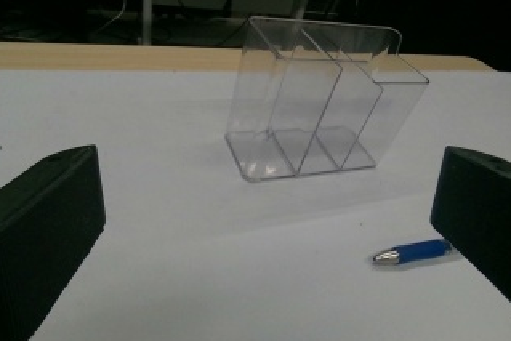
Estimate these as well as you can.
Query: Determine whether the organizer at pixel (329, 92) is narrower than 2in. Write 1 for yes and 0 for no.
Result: 0
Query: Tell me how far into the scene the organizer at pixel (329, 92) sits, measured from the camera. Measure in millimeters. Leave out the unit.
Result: 221
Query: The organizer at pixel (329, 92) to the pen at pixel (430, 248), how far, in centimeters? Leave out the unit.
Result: 12.5
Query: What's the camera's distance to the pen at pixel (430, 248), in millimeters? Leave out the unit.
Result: 231
